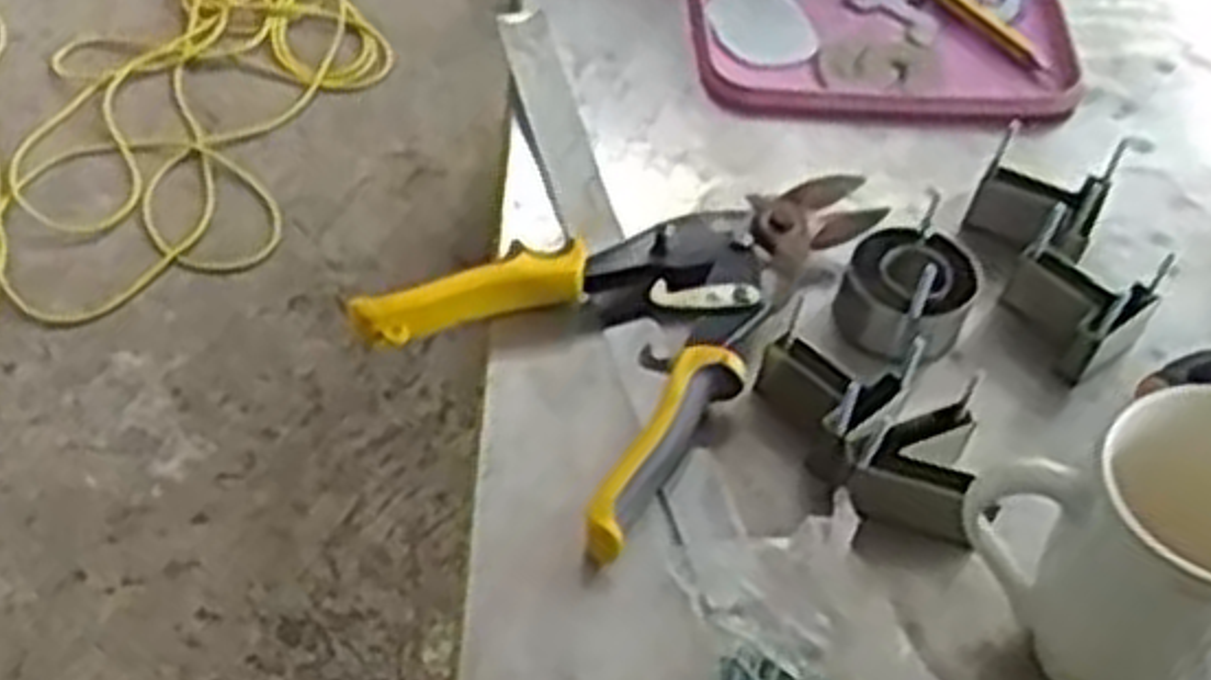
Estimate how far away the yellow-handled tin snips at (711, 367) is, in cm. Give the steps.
Opposite edges: (886, 209), (587, 508)
True span ≈ 18.0 cm
Span in the image = √((886 - 587)² + (508 - 209)²) = 423 px
Focal length ≈ 1510 px
Distance = focal length · true span / span in the image = 1510 · 18.0 / 423 = 64.3 cm
